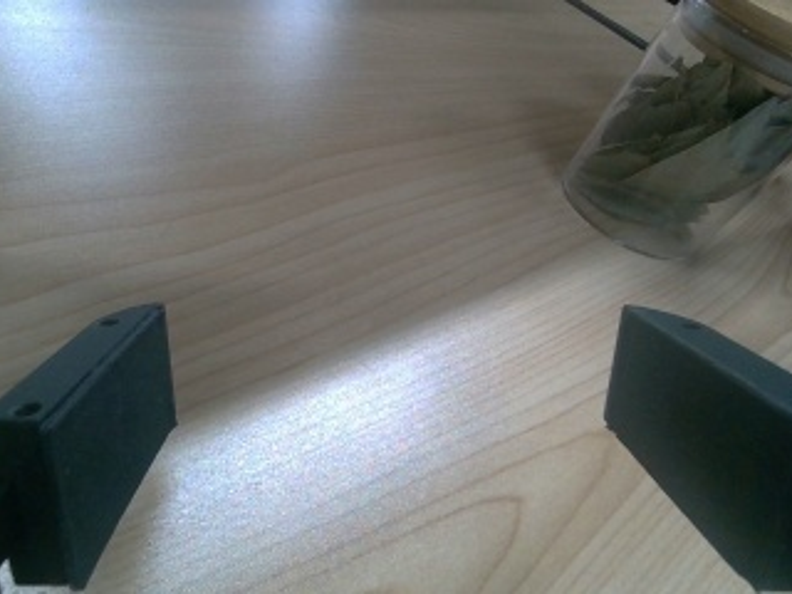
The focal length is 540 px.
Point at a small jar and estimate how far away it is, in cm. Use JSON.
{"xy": [751, 77], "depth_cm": 16.7}
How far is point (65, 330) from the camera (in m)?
0.125
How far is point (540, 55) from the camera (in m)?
0.333
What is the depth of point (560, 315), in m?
0.176
